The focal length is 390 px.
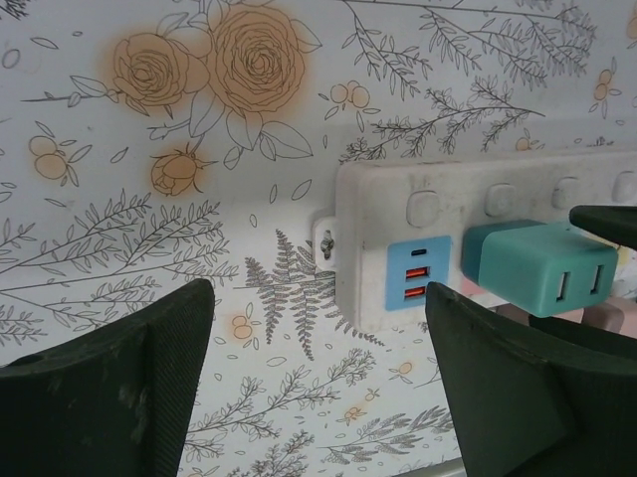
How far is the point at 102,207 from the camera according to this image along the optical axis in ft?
0.519

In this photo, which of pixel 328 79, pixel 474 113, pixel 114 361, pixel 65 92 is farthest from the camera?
pixel 474 113

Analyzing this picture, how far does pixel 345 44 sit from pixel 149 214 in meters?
0.112

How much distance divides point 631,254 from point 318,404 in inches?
8.06

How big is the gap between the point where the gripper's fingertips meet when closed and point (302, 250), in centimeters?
4.6

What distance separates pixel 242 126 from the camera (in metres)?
0.166

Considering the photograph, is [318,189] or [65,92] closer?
[65,92]

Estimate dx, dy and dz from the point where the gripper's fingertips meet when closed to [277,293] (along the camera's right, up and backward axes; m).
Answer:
(-0.020, -0.008, -0.046)

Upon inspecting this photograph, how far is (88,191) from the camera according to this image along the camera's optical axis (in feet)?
0.508

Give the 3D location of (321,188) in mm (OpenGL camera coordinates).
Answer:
(3, 24, -186)

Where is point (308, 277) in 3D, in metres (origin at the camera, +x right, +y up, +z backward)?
(-0.003, -0.020, -0.198)

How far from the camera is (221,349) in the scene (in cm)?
19.5

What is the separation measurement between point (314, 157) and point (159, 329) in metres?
0.108

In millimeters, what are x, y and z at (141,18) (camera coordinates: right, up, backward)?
(-64, 82, -143)

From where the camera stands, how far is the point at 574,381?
0.203 ft

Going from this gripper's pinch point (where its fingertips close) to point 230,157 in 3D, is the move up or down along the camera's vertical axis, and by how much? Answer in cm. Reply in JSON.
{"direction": "up", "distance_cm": 5.4}

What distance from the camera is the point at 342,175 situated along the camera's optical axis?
6.94 inches

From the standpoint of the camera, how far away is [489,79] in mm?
196

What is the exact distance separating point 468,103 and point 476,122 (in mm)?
11

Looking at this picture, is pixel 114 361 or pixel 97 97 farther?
pixel 97 97

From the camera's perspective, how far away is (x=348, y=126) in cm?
18.1

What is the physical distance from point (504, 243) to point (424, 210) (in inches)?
1.38

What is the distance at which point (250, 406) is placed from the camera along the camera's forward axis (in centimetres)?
21.1

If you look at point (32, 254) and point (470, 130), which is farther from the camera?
point (470, 130)

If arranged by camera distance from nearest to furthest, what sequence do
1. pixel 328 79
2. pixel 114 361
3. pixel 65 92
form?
pixel 114 361, pixel 65 92, pixel 328 79

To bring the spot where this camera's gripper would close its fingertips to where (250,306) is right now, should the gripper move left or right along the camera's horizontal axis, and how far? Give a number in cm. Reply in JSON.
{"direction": "left", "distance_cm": 3.3}

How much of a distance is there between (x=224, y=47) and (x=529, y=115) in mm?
163
